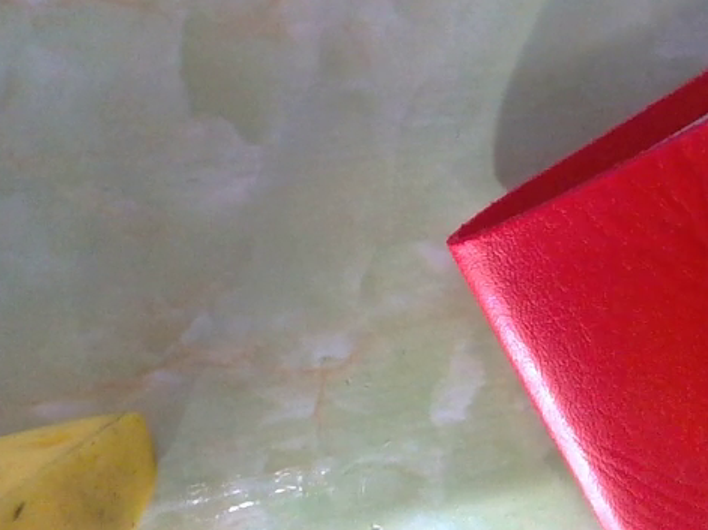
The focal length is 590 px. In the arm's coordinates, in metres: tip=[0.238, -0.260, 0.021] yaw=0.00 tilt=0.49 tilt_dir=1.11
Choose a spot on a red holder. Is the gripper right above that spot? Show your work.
Red holder: pixel (707, 271)
Spot straight below the gripper: (429, 387)
Gap right in the picture ≈ 0.038 m
Gap up in the picture ≈ 0.024 m
Picture right, in the arm's axes = (cos(yaw), sin(yaw)) = (cos(0.00), sin(0.00)) = (1.000, 0.000)
Picture up, in the arm's axes = (-sin(yaw), cos(yaw)) = (0.000, 1.000)
Move = gap right × picture right + gap up × picture up = 0.038 × (1.000, 0.000) + 0.024 × (0.000, 1.000) = (0.038, 0.024) m
Goal = tip + move = (0.238, -0.260) + (0.038, 0.024) = (0.276, -0.236) m
Distance to move = √(0.038² + 0.024²) = 0.045 m
Lined up (within 0.02 m)? 0.045 ≥ 0.02, so no
